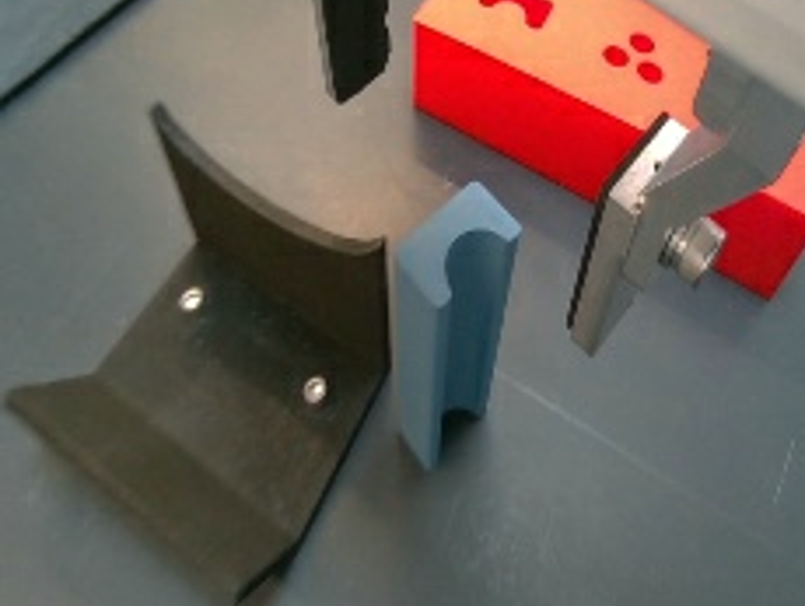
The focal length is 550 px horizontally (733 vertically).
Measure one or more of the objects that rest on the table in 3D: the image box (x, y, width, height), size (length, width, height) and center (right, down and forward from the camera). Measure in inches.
blue plastic block: [396, 182, 126, 287], [1.6, 0.9, 3.9], [0.7, 0.5, 8.6] in

